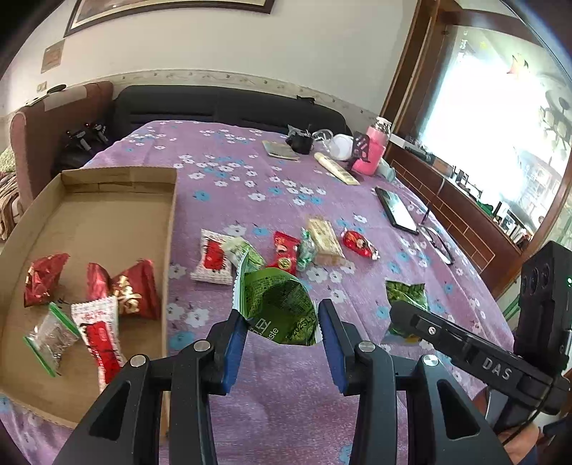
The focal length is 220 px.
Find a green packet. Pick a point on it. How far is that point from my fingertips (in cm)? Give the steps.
Where the fingertips would meet: pixel (282, 304), depth ≈ 13.1 cm
Green packet: pixel (279, 310), depth ≈ 10.6 cm
Forward = object depth - fingertip depth = 10.6 - 13.1 = -2.5 cm
Right of the fingertips ≈ -0.1 cm
Down from the fingertips ≈ -0.3 cm
Distance = √(forward² + right² + down²) = √((-2.5)² + (-0.1)² + (-0.3)²) = 2.5 cm
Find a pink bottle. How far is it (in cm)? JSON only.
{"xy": [380, 131], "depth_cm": 53.2}
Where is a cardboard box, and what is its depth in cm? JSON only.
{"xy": [108, 217], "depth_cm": 20.9}
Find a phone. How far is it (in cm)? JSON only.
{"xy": [400, 218], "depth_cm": 42.4}
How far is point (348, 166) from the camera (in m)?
0.59
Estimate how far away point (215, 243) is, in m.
0.23
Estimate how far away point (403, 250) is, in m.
0.34
